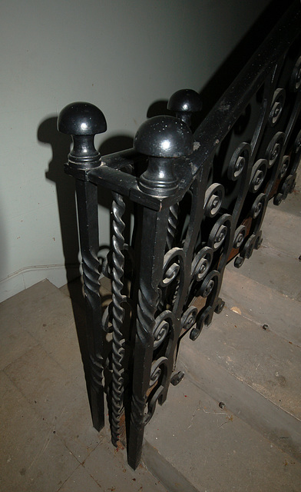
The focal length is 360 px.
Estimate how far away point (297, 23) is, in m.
0.96
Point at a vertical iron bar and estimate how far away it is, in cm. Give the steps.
Position in the image: (146, 324)
Edges: (132, 467), (155, 213)
Span in the image = √((155 - 132)² + (467 - 213)²) = 255 px
Physical span ≈ 64.0 cm
Depth = focal length · physical span / span in the image = 360 · 64.0 / 255 = 90.4 cm
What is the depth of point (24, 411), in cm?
145.2
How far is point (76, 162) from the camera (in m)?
0.87
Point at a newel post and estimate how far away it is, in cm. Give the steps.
Position in the image: (152, 260)
Edges: (133, 467), (164, 116)
Span in the image = √((164 - 133)² + (467 - 116)²) = 352 px
Physical span ≈ 78.1 cm
Depth = focal length · physical span / span in the image = 360 · 78.1 / 352 = 79.9 cm
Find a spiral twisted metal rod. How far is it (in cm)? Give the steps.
Position in the image: (118, 315)
Edges: (116, 444), (118, 195)
Span in the image = √((118 - 116)² + (444 - 195)²) = 249 px
Physical span ≈ 72.0 cm
Depth = focal length · physical span / span in the image = 360 · 72.0 / 249 = 104.1 cm
